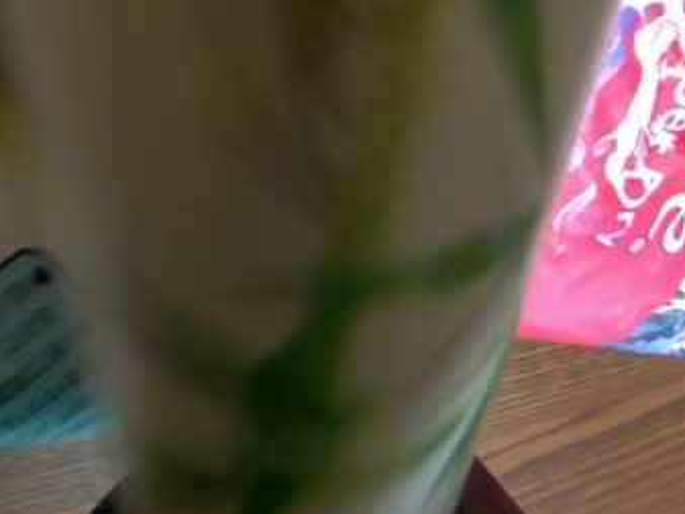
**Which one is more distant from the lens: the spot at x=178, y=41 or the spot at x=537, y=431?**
the spot at x=537, y=431

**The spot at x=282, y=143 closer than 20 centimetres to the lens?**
yes

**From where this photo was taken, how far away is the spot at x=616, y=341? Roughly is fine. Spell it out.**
twelve centimetres

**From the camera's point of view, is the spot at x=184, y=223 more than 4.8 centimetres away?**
yes

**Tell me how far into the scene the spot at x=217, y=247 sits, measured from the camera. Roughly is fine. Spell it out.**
eight centimetres

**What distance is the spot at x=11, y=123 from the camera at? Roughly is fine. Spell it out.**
ten centimetres

